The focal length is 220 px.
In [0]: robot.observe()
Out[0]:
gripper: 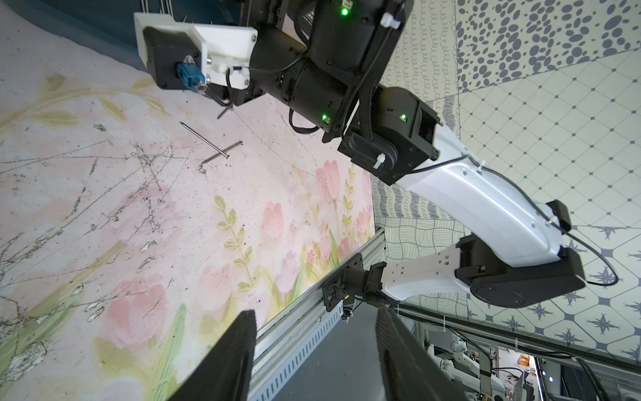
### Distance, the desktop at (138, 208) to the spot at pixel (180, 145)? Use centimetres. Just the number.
8.8

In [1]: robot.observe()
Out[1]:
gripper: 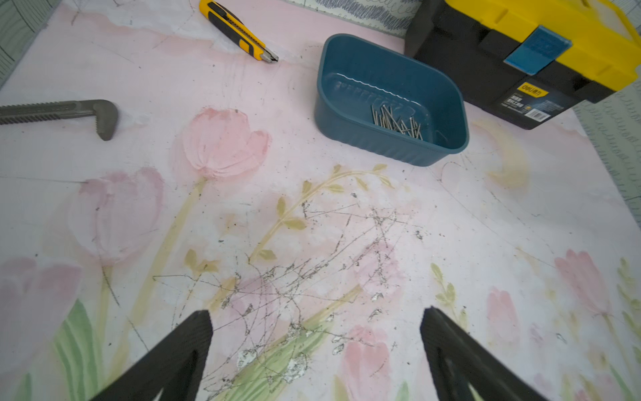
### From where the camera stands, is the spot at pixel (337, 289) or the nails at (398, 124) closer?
spot at pixel (337, 289)

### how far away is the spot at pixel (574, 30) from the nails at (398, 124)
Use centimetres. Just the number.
27.6

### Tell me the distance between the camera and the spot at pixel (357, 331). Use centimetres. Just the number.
26.0

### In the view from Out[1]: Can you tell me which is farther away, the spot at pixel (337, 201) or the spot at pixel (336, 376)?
spot at pixel (337, 201)

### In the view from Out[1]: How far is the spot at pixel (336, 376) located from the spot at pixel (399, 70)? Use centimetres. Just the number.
42.5

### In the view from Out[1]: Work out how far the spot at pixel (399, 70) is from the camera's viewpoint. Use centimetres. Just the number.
38.5

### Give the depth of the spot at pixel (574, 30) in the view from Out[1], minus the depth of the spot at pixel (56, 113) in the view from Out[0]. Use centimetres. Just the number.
13.0

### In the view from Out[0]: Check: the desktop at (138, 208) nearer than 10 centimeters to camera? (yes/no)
no

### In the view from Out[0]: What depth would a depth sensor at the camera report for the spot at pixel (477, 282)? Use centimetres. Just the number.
31.2

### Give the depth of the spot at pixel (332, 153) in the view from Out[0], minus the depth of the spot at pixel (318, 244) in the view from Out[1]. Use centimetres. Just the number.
30.0

